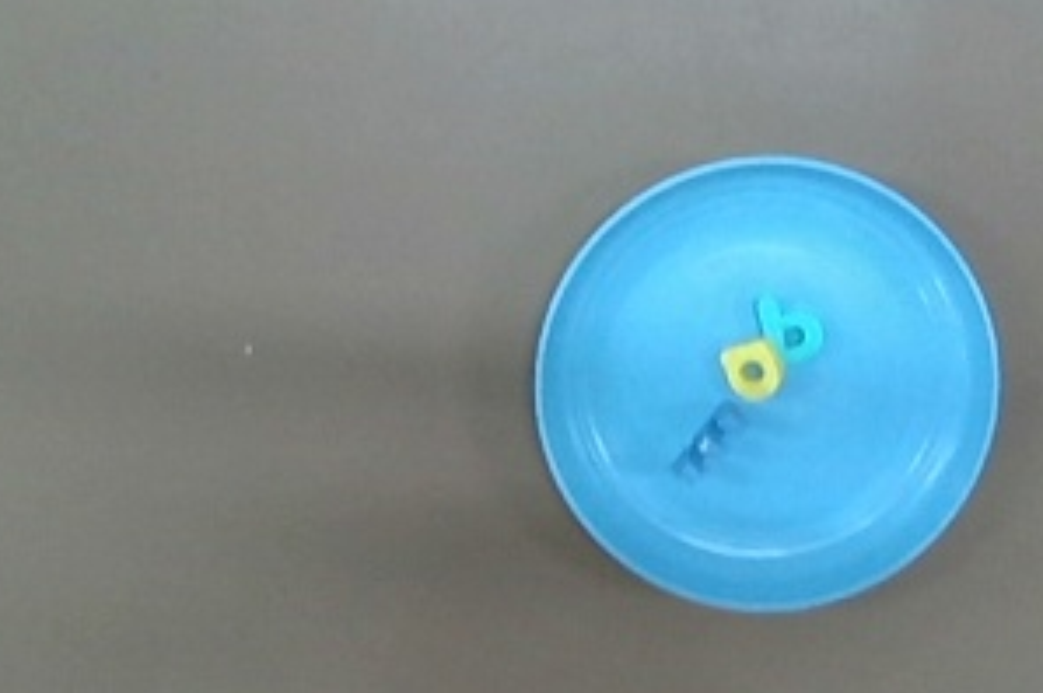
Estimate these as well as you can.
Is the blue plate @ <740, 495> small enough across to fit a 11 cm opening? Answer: No.
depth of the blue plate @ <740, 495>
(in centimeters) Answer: 59.9 cm.
